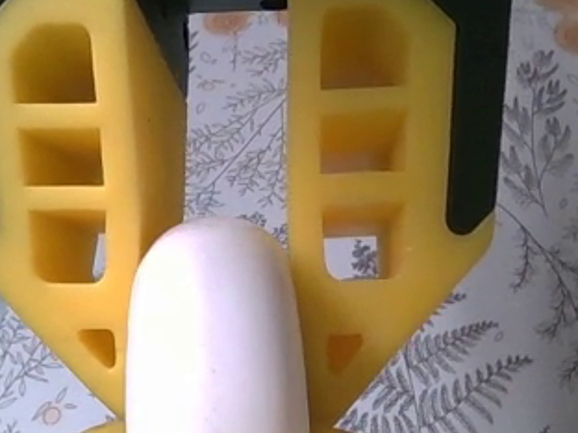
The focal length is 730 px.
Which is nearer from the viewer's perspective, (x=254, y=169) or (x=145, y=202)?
(x=145, y=202)

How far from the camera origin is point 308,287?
0.306 ft

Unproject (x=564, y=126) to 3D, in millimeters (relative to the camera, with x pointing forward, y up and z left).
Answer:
(387, 47, -140)

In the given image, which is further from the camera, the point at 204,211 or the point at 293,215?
the point at 204,211

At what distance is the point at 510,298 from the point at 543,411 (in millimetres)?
51

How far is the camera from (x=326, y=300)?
94 mm

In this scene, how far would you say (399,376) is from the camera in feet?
1.019

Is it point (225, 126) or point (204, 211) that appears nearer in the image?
point (204, 211)

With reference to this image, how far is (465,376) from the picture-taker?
31.0cm

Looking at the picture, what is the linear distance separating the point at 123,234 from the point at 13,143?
0.018 metres

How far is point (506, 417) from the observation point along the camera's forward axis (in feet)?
0.988

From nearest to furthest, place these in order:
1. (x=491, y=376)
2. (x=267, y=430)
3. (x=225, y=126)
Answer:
(x=267, y=430), (x=491, y=376), (x=225, y=126)

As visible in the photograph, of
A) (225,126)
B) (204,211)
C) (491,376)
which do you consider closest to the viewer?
(491,376)

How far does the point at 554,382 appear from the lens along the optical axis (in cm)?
30.9

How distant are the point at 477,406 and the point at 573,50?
22.0cm

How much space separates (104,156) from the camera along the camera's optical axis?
0.297 feet

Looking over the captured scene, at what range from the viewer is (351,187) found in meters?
0.092

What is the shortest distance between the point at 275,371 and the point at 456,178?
3.3cm

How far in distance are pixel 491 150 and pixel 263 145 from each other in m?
0.295

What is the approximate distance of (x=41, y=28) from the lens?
0.087 metres

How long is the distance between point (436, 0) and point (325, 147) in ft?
0.072

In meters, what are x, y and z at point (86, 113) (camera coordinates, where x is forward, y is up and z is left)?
(0.089, 0.013, 0.026)

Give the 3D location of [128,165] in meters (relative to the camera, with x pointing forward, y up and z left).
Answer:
(0.091, 0.007, 0.021)
